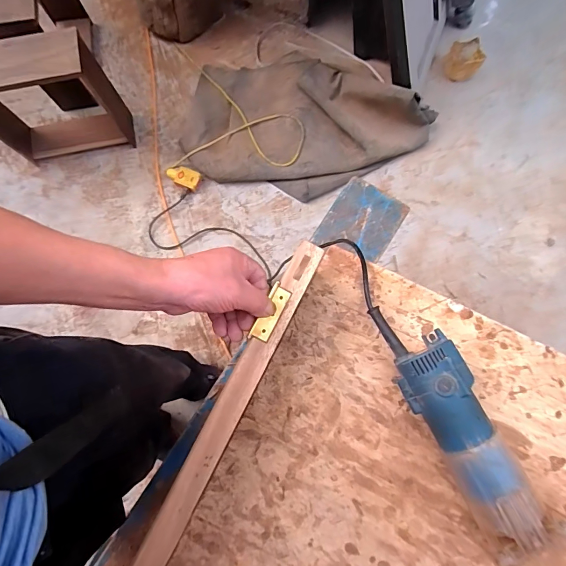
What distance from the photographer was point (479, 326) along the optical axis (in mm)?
490

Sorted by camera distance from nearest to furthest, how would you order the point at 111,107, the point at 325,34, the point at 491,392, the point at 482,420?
the point at 482,420, the point at 491,392, the point at 111,107, the point at 325,34

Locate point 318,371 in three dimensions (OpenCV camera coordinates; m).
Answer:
(0.047, 0.118, 0.485)

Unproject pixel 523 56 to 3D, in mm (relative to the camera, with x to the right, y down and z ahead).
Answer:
(941, -887, 1428)

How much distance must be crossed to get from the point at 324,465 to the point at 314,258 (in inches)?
10.33

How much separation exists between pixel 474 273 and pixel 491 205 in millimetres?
262

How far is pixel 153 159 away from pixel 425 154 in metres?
0.999

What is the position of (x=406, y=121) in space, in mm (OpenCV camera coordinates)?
(428, -563, 1271)

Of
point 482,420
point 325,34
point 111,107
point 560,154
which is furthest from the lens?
point 325,34

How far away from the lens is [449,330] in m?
0.489

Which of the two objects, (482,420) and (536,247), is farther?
(536,247)

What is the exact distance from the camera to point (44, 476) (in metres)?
0.309

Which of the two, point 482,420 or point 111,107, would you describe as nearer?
point 482,420

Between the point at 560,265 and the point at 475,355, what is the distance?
1029 mm

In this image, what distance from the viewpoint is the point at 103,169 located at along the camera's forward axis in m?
1.332

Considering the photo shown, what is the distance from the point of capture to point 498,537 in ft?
1.252

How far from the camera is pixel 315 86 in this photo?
131.9cm

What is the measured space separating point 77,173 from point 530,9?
74.20 inches

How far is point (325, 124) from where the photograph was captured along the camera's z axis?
134.2 centimetres

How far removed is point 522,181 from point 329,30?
94.8cm

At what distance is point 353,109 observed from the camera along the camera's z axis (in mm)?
1321

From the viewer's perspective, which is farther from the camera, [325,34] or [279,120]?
[325,34]

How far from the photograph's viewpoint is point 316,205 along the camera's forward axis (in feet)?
4.257
